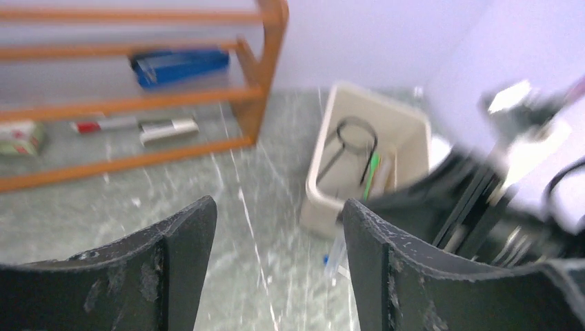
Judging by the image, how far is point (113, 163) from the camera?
514mm

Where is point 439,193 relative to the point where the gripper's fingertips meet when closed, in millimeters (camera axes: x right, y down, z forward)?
(122, 3, 83)

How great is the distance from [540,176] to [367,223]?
0.784 m

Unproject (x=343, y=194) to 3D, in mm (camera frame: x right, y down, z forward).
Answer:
(107, 57, 618)

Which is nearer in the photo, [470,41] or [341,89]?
[341,89]

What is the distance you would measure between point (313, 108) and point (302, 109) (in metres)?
0.031

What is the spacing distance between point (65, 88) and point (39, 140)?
11.9cm

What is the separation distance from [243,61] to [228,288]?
400mm

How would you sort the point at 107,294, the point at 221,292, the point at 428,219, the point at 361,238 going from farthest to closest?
1. the point at 221,292
2. the point at 428,219
3. the point at 361,238
4. the point at 107,294

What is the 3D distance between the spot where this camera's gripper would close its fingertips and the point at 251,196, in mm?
426

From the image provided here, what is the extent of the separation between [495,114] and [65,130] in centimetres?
65.0

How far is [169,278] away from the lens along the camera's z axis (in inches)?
3.60

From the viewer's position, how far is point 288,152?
2.147 ft

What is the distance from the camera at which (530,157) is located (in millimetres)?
209

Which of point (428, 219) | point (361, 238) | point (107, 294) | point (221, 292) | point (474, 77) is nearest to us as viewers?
point (107, 294)

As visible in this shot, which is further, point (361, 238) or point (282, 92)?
point (282, 92)

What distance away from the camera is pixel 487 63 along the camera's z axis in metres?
0.758

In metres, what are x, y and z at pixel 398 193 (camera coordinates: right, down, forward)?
(0.093, 0.023, 0.259)

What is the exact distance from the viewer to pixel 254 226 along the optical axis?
0.535 metres

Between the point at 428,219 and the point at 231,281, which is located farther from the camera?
the point at 231,281

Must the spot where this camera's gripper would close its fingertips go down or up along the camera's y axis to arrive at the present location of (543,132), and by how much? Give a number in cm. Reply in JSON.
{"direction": "up", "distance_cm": 4.2}

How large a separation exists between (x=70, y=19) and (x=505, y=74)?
2.817 feet

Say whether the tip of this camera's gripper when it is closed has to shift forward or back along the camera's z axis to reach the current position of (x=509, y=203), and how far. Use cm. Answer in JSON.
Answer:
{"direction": "forward", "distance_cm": 5.7}

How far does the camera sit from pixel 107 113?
1.348 ft

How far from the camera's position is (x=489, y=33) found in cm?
74.3

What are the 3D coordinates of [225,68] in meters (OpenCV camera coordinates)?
(-0.116, -0.172, 0.518)

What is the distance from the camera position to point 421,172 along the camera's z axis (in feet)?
1.784
